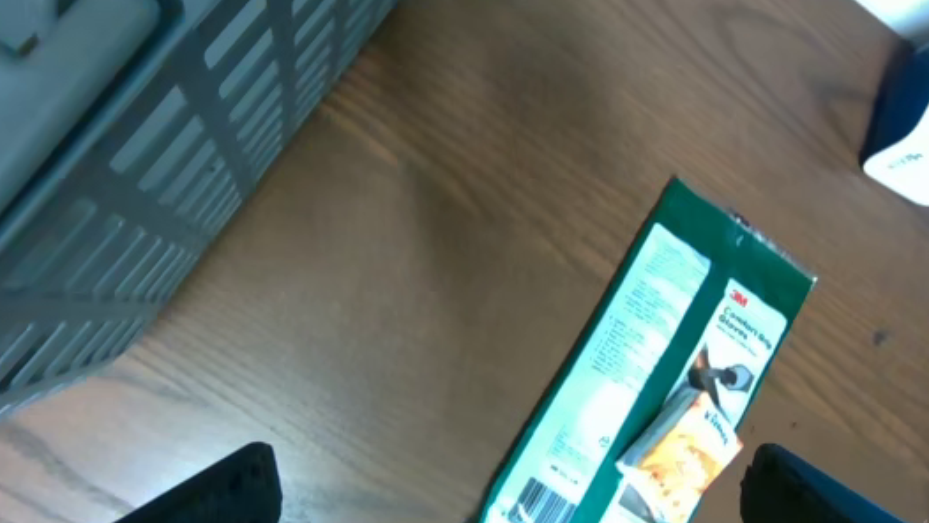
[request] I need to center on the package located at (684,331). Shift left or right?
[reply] Right.
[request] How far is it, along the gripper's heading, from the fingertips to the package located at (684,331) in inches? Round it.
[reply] 11in.
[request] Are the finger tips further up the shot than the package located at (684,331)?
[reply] No.
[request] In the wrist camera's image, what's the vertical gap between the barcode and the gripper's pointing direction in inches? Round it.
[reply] 9in down.
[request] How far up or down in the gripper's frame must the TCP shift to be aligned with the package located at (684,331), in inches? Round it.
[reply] 6in down.
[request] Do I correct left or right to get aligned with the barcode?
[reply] Right.
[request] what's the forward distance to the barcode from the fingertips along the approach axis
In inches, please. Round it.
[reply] 7in.
